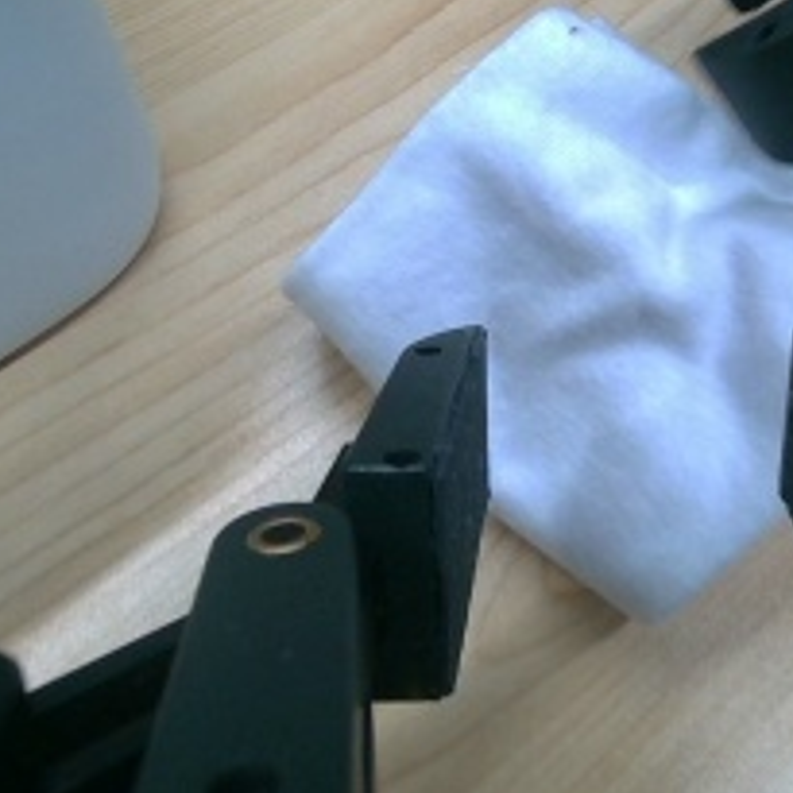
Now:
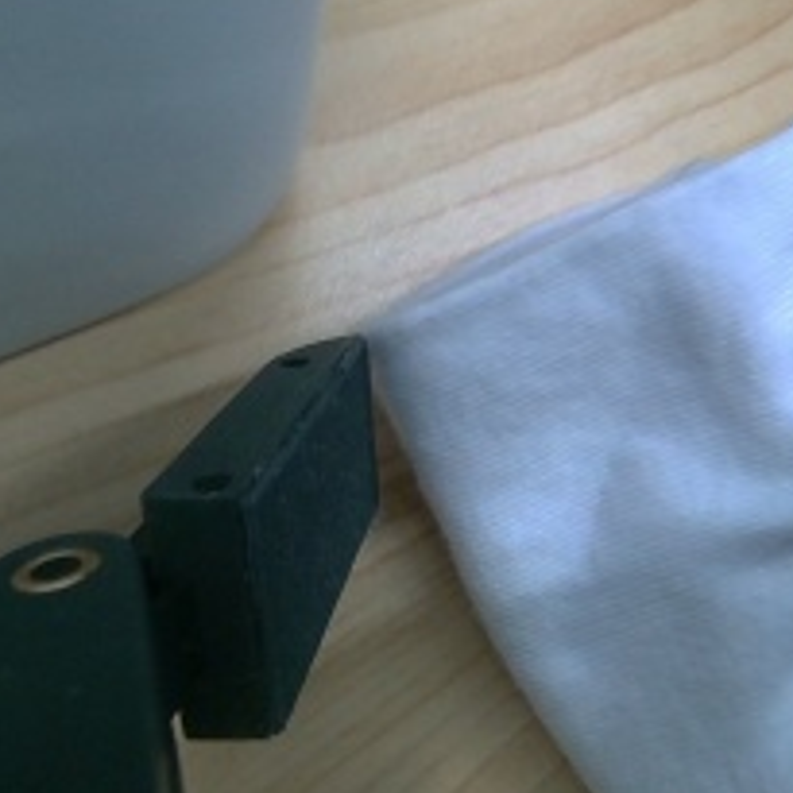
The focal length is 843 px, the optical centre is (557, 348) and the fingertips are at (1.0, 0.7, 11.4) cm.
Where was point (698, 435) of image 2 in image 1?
[538, 266]
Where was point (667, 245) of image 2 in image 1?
[458, 135]
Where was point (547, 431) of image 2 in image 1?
[434, 303]
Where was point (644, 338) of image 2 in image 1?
[473, 209]
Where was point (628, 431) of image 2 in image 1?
[493, 283]
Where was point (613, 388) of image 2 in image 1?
[469, 254]
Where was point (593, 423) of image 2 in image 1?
[466, 286]
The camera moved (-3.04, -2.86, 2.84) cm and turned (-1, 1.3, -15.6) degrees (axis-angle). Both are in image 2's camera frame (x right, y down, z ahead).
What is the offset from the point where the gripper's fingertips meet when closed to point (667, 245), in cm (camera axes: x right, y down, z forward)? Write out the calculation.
Same point in image 1: (458, 135)
Lens distortion: small
Corrected for the turn = (458, 135) rotated by (1, -1.3, 15.6) degrees = (502, 97)
Shift in x = 502 - 667 = -165 px
Pixels from centre = 502 - 557 = -55 px
Depth = (focal length · move right - pixels from centre · move ahead) / shift = (843 · (-3.04) - (-55) · 2.84) / (-165) = (-2562.72 - (-156.2)) / (-165) = -2406.52 / (-165) = 14.6 cm
Right of the camera = (x - centre x) · depth / focal length = (667 - 557) · 14.6 / 843 = 1.9 cm
Down from the camera = (y - centre y) · depth / focal length = (245 - 348) · 14.6 / 843 = -1.8 cm
Offset = (right, down, depth) - fingertips = (1.9, -1.8, 14.6) - (1.0, 0.7, 11.4) = (0.9, -2.5, 3.2) cm
Between the fingers? no
